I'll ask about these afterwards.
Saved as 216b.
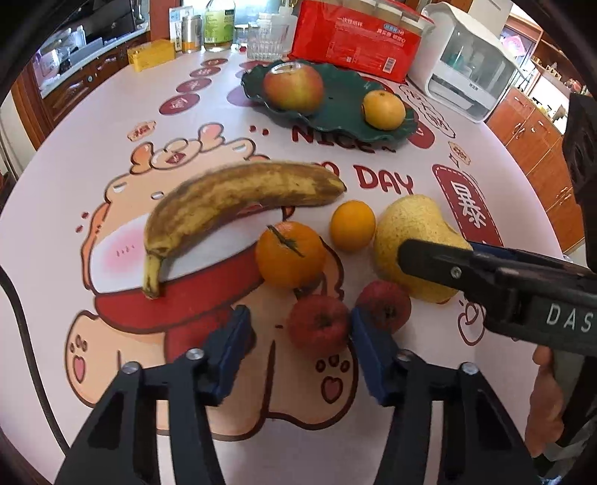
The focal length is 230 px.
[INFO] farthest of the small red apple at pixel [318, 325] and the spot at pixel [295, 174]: The spot at pixel [295, 174]
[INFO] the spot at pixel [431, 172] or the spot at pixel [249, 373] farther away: The spot at pixel [431, 172]
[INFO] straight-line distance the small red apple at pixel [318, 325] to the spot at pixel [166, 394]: 7.6 cm
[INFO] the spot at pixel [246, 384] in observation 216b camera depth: 11.3 cm
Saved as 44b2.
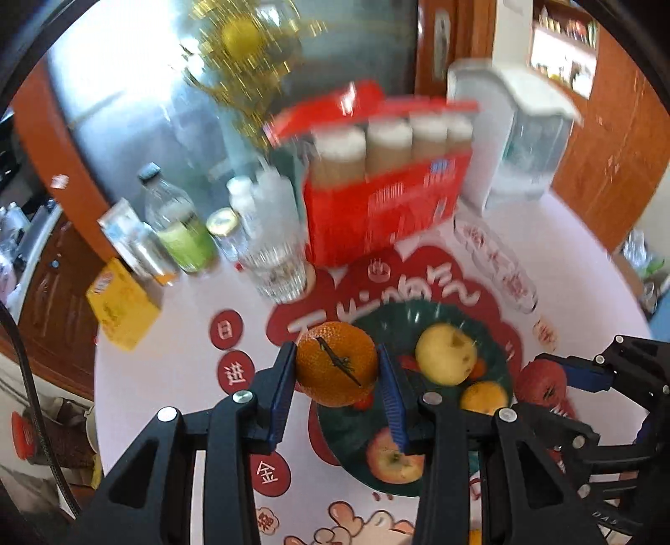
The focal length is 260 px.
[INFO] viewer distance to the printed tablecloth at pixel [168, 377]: 30.0 cm
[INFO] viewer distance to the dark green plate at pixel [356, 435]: 24.6 cm
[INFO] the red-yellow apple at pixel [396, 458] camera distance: 19.2 cm
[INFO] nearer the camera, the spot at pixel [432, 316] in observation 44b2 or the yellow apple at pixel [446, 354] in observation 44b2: The yellow apple at pixel [446, 354] in observation 44b2
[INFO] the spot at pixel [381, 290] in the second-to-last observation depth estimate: 12.2 cm
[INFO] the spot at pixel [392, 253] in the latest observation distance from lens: 39.7 cm
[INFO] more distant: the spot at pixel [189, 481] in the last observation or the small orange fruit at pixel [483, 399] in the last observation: The small orange fruit at pixel [483, 399] in the last observation
